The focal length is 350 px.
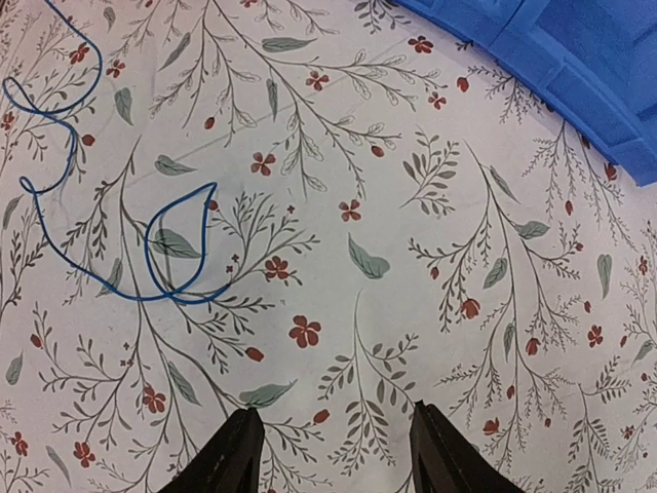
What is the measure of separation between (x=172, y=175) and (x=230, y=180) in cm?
3.5

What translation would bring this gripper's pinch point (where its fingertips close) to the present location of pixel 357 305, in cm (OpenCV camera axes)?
(1.3, -2.0, 8.8)

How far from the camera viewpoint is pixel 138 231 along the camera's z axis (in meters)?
0.176

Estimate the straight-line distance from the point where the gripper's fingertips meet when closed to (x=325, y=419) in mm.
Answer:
89

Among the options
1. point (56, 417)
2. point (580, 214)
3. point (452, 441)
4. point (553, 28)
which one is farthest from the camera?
point (553, 28)

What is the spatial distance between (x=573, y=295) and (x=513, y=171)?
9.2 centimetres

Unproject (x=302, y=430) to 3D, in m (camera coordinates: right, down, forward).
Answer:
(-0.015, 0.101, 0.170)

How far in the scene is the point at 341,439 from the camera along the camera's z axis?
0.171 metres

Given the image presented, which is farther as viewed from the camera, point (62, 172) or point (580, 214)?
point (580, 214)

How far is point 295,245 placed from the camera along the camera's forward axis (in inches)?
7.19

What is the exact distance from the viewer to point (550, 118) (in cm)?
20.8

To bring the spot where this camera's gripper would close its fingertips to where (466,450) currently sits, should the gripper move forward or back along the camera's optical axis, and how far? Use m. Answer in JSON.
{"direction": "back", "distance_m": 0.027}

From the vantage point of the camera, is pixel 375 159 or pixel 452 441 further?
pixel 375 159

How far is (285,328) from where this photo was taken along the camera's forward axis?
17.7 cm

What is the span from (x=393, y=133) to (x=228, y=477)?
18.5 centimetres

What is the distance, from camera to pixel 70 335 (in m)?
0.165

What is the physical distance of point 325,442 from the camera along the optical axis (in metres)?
0.170

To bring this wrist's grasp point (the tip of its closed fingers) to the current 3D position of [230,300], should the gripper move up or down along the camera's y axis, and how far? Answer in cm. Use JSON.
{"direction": "up", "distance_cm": 2.3}

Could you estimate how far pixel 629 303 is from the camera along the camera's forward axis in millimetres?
197

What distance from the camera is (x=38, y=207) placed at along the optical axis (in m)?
0.172

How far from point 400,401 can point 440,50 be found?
0.224m

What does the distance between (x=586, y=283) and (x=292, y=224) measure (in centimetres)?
20.0

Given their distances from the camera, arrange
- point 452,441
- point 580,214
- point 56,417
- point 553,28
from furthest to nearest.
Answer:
point 553,28, point 580,214, point 56,417, point 452,441

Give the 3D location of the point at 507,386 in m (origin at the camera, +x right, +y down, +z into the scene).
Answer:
(0.108, 0.086, 0.182)

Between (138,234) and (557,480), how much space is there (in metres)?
0.325

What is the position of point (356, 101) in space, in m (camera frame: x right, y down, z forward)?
(0.016, -0.085, 0.196)

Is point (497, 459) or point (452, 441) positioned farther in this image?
point (497, 459)
